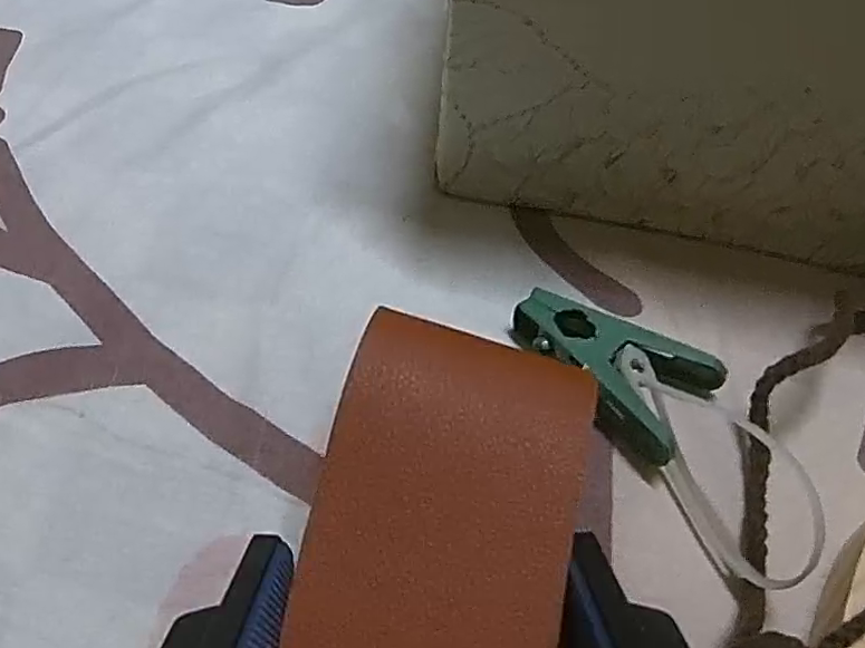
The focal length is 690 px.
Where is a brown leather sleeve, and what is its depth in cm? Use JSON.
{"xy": [420, 639], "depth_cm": 9.9}
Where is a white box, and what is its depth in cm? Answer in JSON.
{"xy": [704, 40], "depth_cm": 13.4}
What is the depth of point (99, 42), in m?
0.208
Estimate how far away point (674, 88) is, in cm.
14.8
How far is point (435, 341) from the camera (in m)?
0.120
